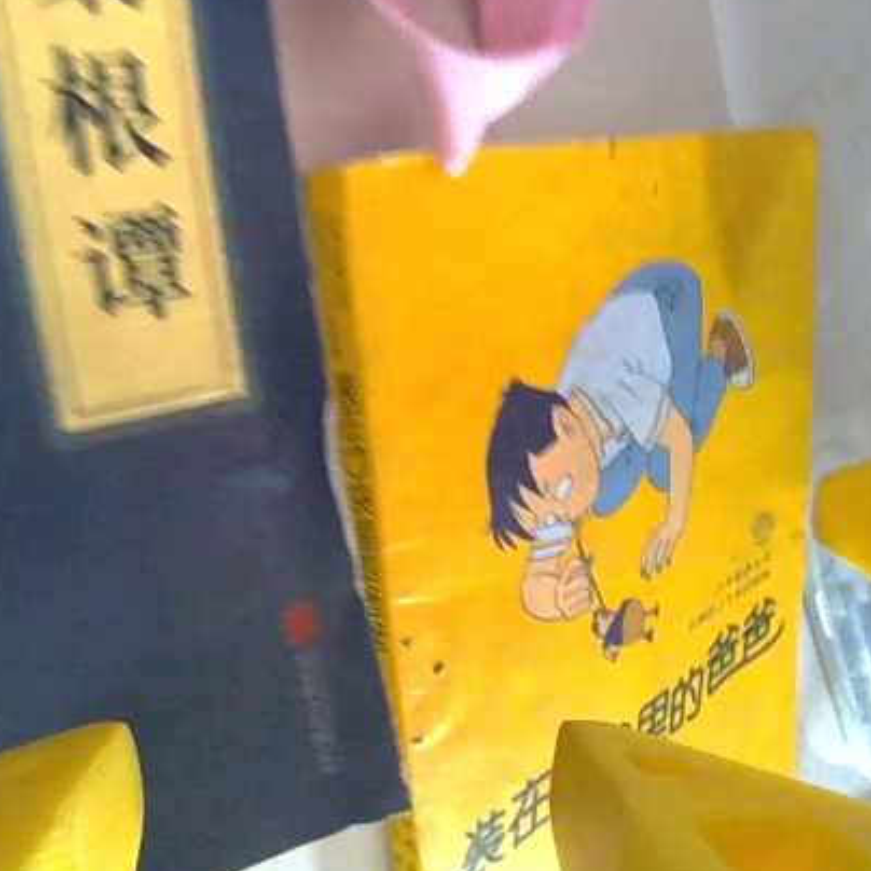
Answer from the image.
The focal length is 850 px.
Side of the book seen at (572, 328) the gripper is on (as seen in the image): left
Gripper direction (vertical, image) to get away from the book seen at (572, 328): down.
